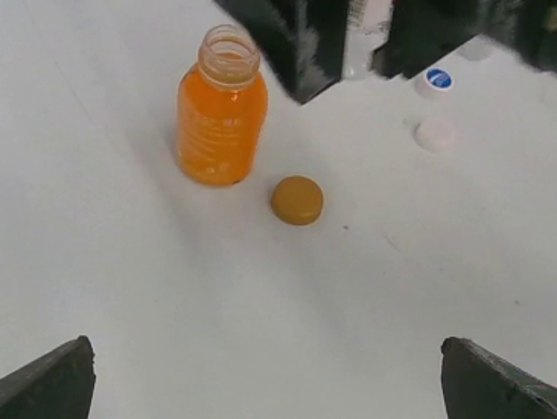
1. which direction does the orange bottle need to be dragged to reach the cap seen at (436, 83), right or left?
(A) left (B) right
B
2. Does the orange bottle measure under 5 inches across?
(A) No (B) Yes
B
